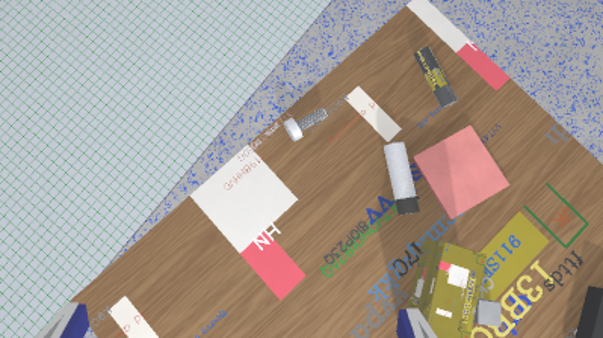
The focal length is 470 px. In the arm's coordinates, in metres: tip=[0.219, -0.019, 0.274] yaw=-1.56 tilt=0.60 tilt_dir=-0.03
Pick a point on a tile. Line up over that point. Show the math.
Tile: pixel (460, 172)
Going straight down, the gripper lands at: (260, 256)
Gap right in the image ~ 0.201 m
Gap up in the image ~ 0.086 m
Image right, in the arm's axes = (cos(yaw), sin(yaw)) = (cos(-1.56), sin(-1.56)) = (0.011, -1.000)
Image up, in the arm's axes = (-sin(yaw), cos(yaw)) = (1.000, 0.011)
Move = gap right * image right + gap up * image up = 0.201 * (0.011, -1.000) + 0.086 * (1.000, 0.011) = (0.088, -0.200) m
New position = tip + move = (0.219, -0.019) + (0.088, -0.200) = (0.307, -0.219) m
Distance to move = sqrt(0.088**2 + (-0.200)**2) = 0.219 m
Already lined up (within 0.02 m)? 0.219 >= 0.02, so no
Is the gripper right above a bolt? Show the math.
Bolt: pixel (303, 122)
Going straight down, the gripper lands at: (260, 256)
Gap right in the image ~ 0.041 m
Gap up in the image ~ 0.132 m
Image right, in the arm's axes = (cos(yaw), sin(yaw)) = (cos(-1.56), sin(-1.56)) = (0.011, -1.000)
Image up, in the arm's axes = (-sin(yaw), cos(yaw)) = (1.000, 0.011)
Move = gap right * image right + gap up * image up = 0.041 * (0.011, -1.000) + 0.132 * (1.000, 0.011) = (0.132, -0.040) m
New position = tip + move = (0.219, -0.019) + (0.132, -0.040) = (0.351, -0.059) m
Distance to move = sqrt(0.132**2 + (-0.040)**2) = 0.138 m
Lined up (within 0.02 m)? 0.138 >= 0.02, so no
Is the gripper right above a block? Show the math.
Block: pixel (488, 313)
Going straight down, the gripper lands at: (260, 256)
Gap right in the image ~ 0.213 m
Gap up in the image ~ -0.045 m
Image right, in the arm's axes = (cos(yaw), sin(yaw)) = (cos(-1.56), sin(-1.56)) = (0.011, -1.000)
Image up, in the arm's axes = (-sin(yaw), cos(yaw)) = (1.000, 0.011)
Move = gap right * image right + gap up * image up = 0.213 * (0.011, -1.000) + (-0.045) * (1.000, 0.011) = (-0.043, -0.213) m
New position = tip + move = (0.219, -0.019) + (-0.043, -0.213) = (0.176, -0.232) m
Distance to move = sqrt((-0.043)**2 + (-0.213)**2) = 0.217 m
Lined up (within 0.02 m)? 0.217 >= 0.02, so no
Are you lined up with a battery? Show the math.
Battery: pixel (401, 178)
Going straight down, the gripper lands at: (260, 256)
Gap right in the image ~ 0.137 m
Gap up in the image ~ 0.077 m
Image right, in the arm's axes = (cos(yaw), sin(yaw)) = (cos(-1.56), sin(-1.56)) = (0.011, -1.000)
Image up, in the arm's axes = (-sin(yaw), cos(yaw)) = (1.000, 0.011)
Move = gap right * image right + gap up * image up = 0.137 * (0.011, -1.000) + 0.077 * (1.000, 0.011) = (0.079, -0.136) m
New position = tip + move = (0.219, -0.019) + (0.079, -0.136) = (0.298, -0.155) m
Distance to move = sqrt(0.079**2 + (-0.136)**2) = 0.157 m
Lined up (within 0.02 m)? 0.157 >= 0.02, so no
